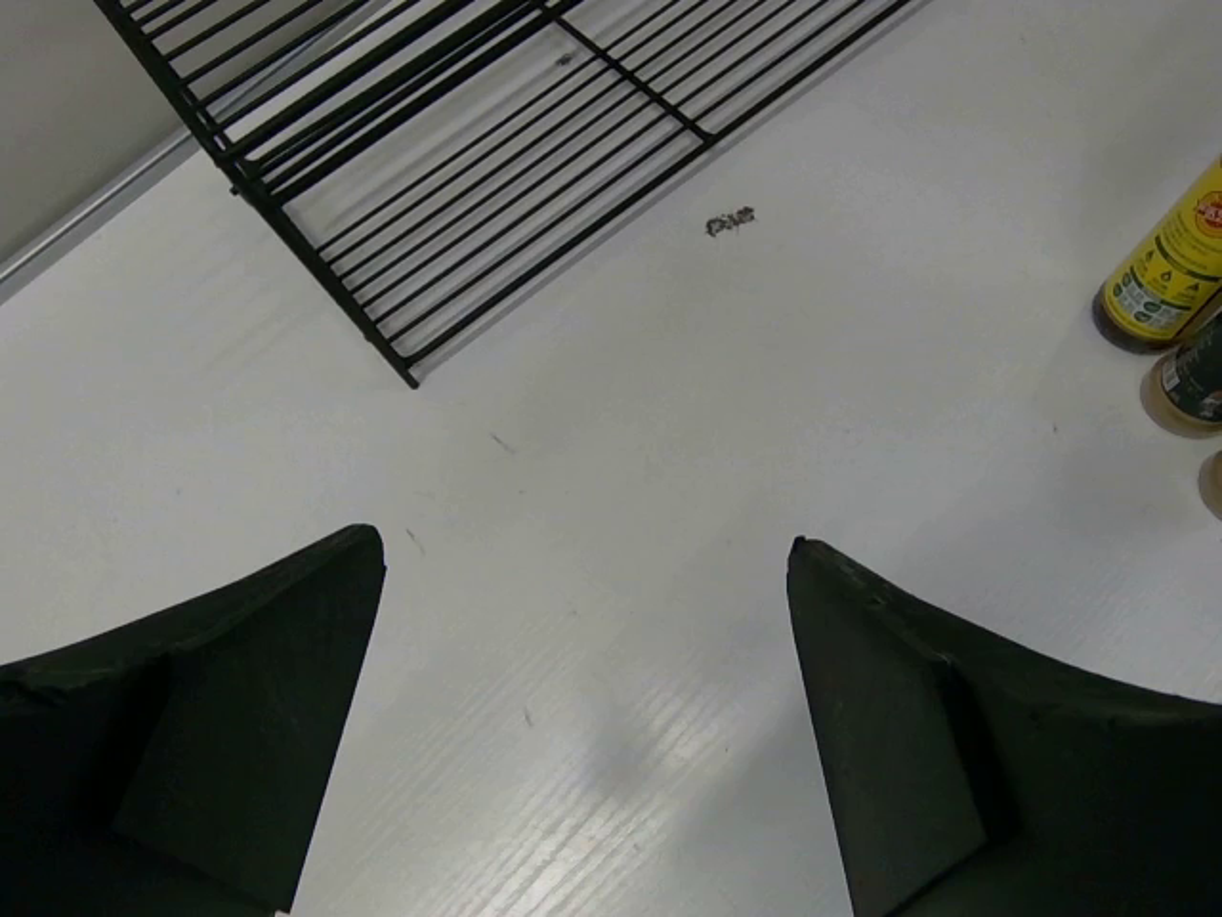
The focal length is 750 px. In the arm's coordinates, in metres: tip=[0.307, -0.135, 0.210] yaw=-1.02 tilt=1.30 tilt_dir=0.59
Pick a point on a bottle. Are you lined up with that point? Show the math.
Bottle: pixel (1159, 287)
Going straight down, the gripper lands at: (666, 684)
Gap right in the image ≈ 0.221 m
Gap up in the image ≈ 0.156 m
Image right, in the arm's axes = (cos(yaw), sin(yaw)) = (cos(-1.02), sin(-1.02)) = (0.523, -0.852)
Image up, in the arm's axes = (-sin(yaw), cos(yaw)) = (0.852, 0.523)
Move = gap right × image right + gap up × image up = 0.221 × (0.523, -0.852) + 0.156 × (0.852, 0.523) = (0.248, -0.107) m
New position = tip + move = (0.307, -0.135) + (0.248, -0.107) = (0.555, -0.242) m
Distance to move = √(0.248² + (-0.107)²) = 0.270 m
Lined up (within 0.02 m)? 0.270 ≥ 0.02, so no
